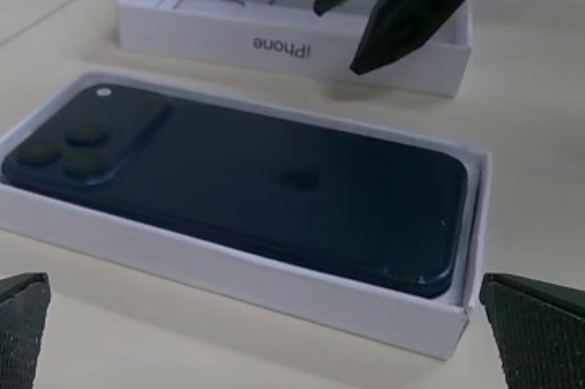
[request] What is the longest measurement of the white box? In cm, please.
[reply] 17.8
[request] In this picture, how far from the camera is the white box? In cm, please.
[reply] 20.4
